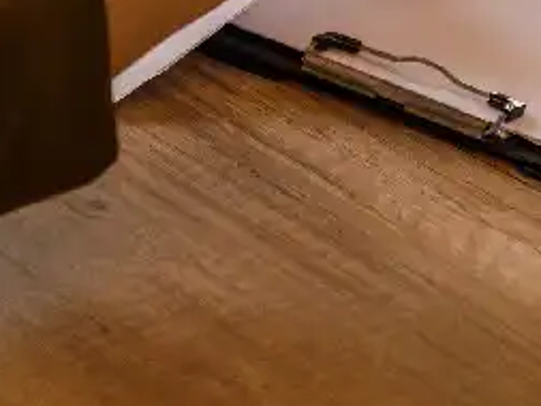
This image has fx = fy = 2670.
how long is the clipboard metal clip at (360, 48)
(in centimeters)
Around 9.8 cm.

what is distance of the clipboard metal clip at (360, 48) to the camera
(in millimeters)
Around 1173 mm.

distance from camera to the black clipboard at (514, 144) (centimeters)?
Around 113.5 cm.

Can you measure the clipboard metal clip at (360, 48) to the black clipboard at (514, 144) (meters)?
Around 0.085 m.

